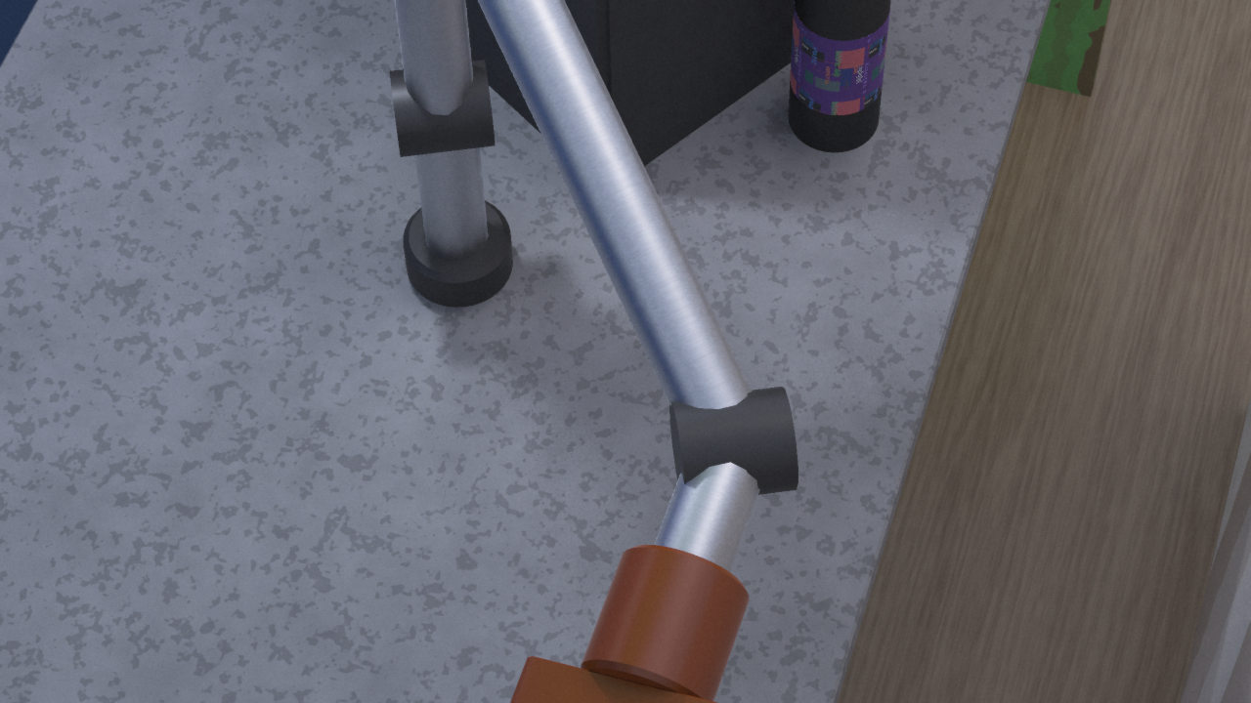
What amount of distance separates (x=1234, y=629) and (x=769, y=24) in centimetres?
52.0

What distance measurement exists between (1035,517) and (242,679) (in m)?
1.065

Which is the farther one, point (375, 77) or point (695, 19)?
point (375, 77)

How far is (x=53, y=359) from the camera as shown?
1741mm

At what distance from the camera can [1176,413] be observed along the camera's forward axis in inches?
100.83

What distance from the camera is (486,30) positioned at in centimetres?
180.4

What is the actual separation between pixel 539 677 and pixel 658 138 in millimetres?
567

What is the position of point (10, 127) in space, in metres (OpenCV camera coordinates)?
(-0.407, -0.148, 1.841)

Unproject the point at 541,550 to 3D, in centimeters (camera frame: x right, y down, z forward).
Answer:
(-5.0, 11.9, 166.2)

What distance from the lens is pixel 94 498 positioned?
168.6 cm

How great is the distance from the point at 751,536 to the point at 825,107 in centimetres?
29.6

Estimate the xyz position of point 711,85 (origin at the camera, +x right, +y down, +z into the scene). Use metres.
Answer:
(0.056, -0.173, 1.807)

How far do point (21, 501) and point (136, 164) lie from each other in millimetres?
258

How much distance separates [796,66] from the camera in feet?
5.821

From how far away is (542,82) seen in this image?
1379 mm

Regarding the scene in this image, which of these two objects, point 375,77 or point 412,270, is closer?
point 412,270

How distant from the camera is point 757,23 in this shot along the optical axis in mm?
1795

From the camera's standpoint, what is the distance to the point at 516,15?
4.535ft

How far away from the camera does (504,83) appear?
1831 millimetres

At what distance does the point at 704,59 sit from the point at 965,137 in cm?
18.5
